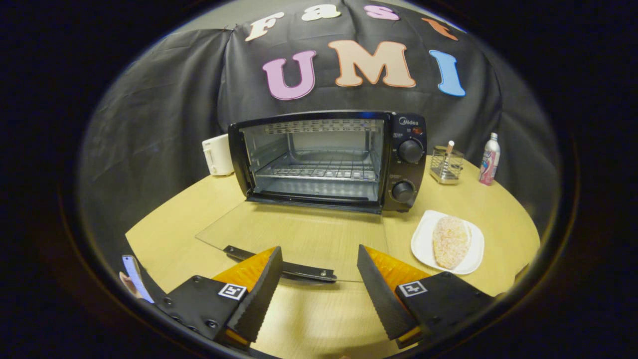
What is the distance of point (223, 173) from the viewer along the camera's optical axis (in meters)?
0.519

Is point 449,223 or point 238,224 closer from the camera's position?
point 449,223

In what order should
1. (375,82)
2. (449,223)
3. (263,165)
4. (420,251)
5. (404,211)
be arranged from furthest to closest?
(375,82) > (263,165) > (404,211) > (449,223) > (420,251)

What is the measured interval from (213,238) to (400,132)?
1.236ft

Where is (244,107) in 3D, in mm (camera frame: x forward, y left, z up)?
(709, 418, 485)

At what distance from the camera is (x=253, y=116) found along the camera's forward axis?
28.82 inches

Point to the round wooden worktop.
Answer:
[329, 319]

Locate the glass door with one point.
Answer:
(294,234)

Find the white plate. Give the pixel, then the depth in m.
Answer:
(426, 244), 0.196 m

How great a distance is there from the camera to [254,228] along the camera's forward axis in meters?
0.274

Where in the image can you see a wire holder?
(445, 164)

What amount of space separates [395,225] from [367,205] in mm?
65

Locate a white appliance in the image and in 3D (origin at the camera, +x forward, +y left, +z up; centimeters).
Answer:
(217,155), at (48.4, 37.3, 12.5)

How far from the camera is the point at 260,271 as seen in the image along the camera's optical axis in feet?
0.315

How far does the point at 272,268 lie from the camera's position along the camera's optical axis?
111mm

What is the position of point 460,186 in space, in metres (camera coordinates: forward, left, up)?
(0.342, -0.395, -0.002)

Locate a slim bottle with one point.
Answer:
[489,159]

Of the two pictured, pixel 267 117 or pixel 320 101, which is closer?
pixel 267 117

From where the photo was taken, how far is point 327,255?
21.6 centimetres

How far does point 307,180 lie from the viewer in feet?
1.213

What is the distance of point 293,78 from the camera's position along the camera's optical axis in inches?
23.25

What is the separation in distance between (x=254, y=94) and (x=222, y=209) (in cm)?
69.8

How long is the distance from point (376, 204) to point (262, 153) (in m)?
0.265
